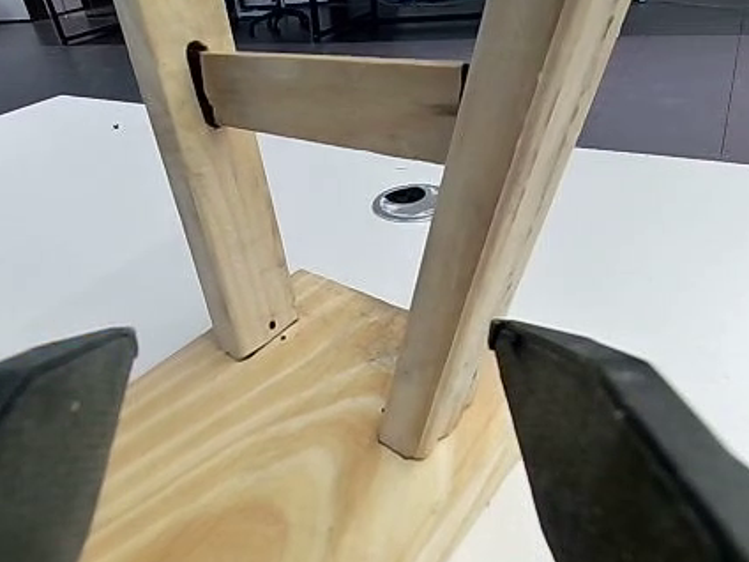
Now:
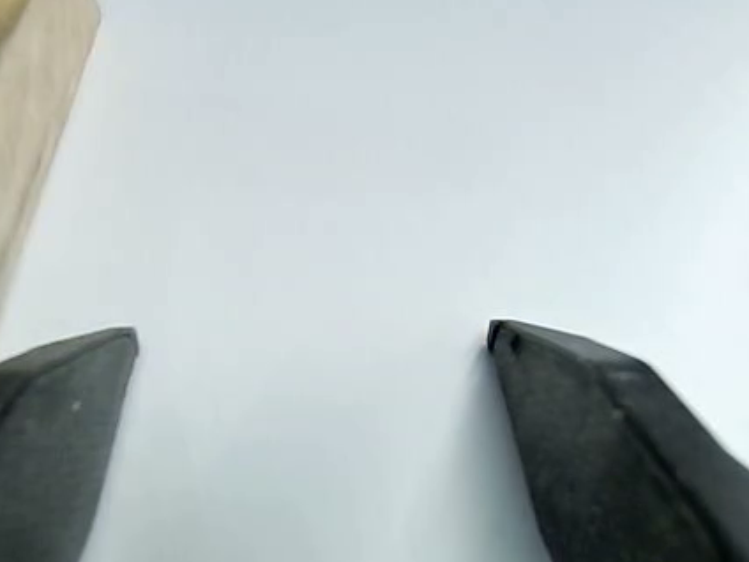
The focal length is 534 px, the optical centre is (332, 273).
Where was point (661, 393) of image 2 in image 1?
on the gripper
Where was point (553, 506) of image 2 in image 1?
on the gripper
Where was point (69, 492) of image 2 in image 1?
on the gripper
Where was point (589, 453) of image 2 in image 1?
on the gripper
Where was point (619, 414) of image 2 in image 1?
on the gripper
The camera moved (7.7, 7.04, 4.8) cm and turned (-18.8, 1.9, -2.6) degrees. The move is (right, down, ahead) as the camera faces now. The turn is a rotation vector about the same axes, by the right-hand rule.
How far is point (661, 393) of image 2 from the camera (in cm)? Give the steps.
In image 1: it moves with the camera, so can't triangulate
Depth ~ 6.5 cm
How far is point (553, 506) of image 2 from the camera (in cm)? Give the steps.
In image 1: it moves with the camera, so can't triangulate
Depth ~ 7.8 cm
